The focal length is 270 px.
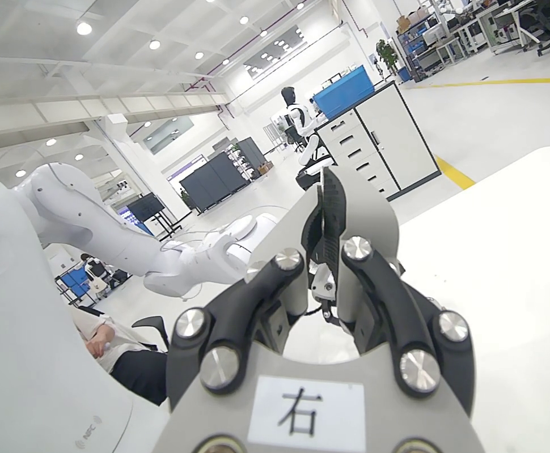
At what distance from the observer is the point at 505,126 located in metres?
2.081

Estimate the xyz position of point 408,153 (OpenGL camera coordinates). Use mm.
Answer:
(1176, 641, -2166)

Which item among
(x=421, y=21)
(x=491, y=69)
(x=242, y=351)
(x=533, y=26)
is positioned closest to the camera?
(x=242, y=351)

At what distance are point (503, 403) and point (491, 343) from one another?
0.071m

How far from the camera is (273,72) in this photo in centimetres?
590.2

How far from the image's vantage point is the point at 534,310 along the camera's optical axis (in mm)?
297

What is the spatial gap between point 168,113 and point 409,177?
6059 mm

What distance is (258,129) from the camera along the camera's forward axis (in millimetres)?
6376

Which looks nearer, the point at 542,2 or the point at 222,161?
the point at 542,2

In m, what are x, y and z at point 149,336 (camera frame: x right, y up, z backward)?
(-0.697, -0.611, -1.698)

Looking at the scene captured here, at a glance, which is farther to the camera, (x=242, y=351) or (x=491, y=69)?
(x=491, y=69)

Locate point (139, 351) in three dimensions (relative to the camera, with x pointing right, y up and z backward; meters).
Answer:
(-0.630, -0.577, -1.416)

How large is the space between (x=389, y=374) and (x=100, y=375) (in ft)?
1.606

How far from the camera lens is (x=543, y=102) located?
75.85 inches

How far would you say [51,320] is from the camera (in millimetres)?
386

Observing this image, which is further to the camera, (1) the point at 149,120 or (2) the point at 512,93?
(1) the point at 149,120

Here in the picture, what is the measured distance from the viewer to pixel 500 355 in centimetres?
29.3

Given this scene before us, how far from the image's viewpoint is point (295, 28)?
5701 mm

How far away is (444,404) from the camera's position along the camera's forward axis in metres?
0.058

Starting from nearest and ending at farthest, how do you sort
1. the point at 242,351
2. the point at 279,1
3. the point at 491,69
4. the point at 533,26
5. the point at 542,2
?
1. the point at 242,351
2. the point at 542,2
3. the point at 533,26
4. the point at 491,69
5. the point at 279,1

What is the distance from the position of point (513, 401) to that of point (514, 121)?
285.4 cm

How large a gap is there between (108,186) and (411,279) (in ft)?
23.991

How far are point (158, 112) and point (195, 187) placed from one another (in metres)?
2.193
